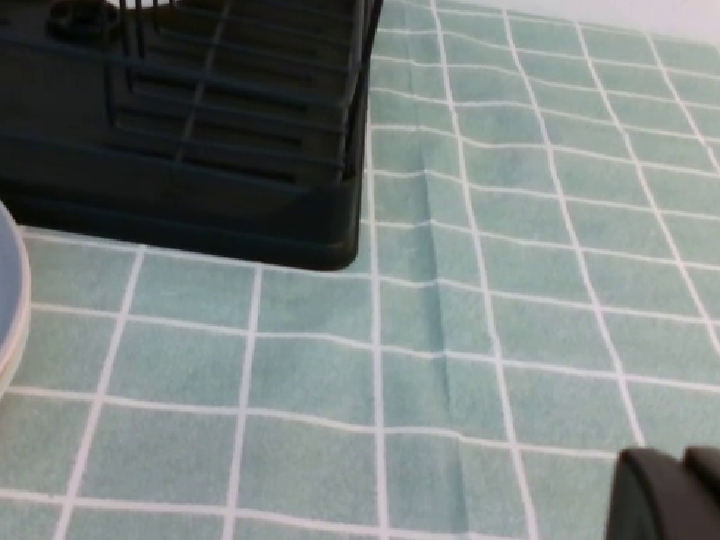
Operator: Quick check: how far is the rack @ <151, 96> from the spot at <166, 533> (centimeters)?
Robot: approx 22.8cm
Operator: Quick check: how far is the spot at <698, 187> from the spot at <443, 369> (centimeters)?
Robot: approx 22.6cm
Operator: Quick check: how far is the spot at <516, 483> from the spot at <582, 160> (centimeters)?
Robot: approx 23.5cm
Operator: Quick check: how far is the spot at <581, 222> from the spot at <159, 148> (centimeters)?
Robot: approx 20.8cm
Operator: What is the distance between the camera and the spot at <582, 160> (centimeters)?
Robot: The camera is 49.1cm from the spot at <582, 160>.
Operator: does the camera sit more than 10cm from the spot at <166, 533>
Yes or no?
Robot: Yes.
